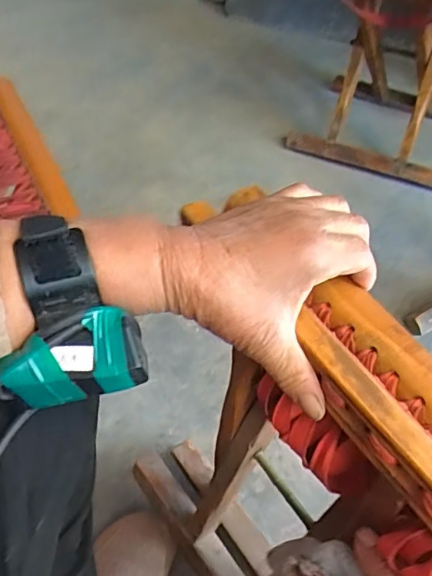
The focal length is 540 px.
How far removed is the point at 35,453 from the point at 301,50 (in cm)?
125.7

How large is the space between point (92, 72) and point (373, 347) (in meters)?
1.076

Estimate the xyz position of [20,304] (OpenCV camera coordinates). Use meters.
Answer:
(-0.097, 0.009, 0.278)

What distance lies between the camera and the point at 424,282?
2.735 ft

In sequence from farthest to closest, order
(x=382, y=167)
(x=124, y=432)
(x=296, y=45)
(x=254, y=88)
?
(x=296, y=45), (x=254, y=88), (x=382, y=167), (x=124, y=432)

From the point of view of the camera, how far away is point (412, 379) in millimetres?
305

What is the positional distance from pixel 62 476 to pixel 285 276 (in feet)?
0.605

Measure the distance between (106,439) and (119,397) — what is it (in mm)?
61

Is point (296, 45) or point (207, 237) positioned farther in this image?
point (296, 45)

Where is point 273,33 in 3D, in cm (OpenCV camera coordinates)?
(13.8, -58.8, 133.5)

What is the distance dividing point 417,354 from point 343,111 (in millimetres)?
787

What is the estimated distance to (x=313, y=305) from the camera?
0.345m

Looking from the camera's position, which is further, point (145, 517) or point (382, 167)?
point (382, 167)

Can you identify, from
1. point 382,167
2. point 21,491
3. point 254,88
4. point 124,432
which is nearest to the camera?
point 21,491

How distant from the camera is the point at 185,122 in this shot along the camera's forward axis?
1176mm

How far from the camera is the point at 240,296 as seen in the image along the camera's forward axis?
0.293 meters

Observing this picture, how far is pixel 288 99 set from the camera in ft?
3.640

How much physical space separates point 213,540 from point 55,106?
955mm

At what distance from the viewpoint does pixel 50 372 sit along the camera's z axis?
0.269 meters

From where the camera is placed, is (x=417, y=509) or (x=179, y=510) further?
(x=179, y=510)

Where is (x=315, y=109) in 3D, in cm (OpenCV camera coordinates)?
(19.4, -34.2, 108.5)

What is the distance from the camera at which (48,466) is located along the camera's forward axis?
0.317 metres

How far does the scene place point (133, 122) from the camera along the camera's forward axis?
1197 mm
